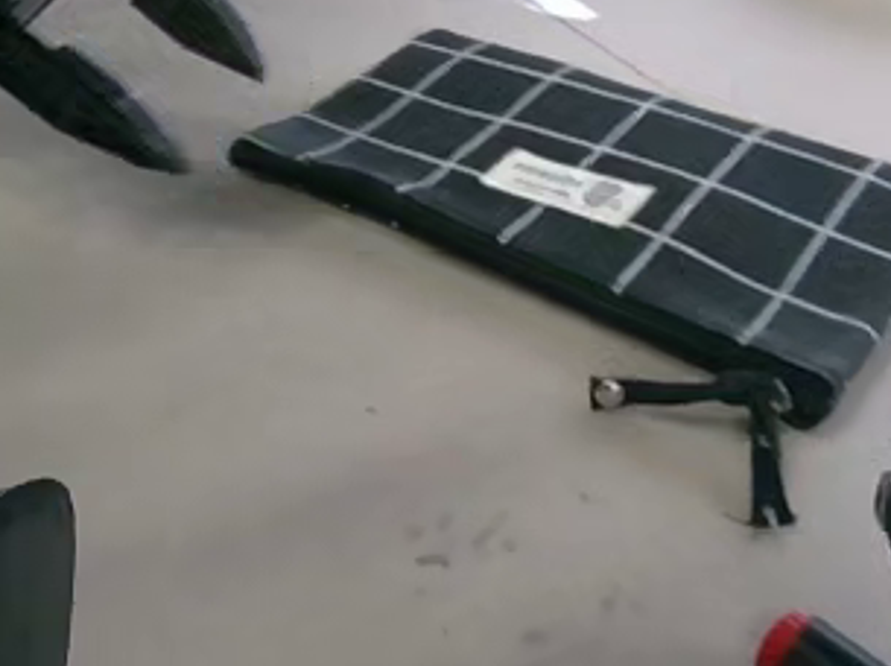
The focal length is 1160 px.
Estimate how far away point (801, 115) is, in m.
0.42
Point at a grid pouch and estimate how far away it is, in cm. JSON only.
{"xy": [761, 252], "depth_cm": 32.7}
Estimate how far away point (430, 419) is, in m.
0.29
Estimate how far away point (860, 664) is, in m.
0.23
